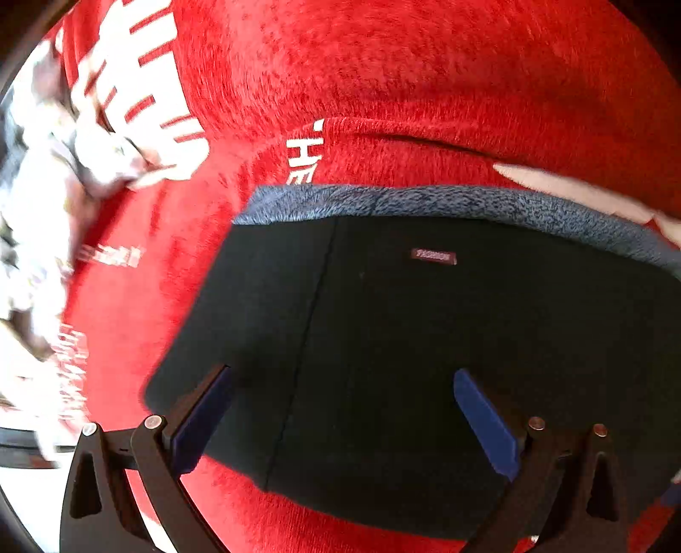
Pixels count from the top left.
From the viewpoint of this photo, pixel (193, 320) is one hundred sixty-seven millimetres away.
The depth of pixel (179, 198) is two hundred sixty-eight millimetres.
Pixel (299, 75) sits one hundred eighty-three millimetres from the camera.
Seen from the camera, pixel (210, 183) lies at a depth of two hundred sixty-seven millimetres.
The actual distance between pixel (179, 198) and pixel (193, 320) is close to one hundred ninety-three millimetres.
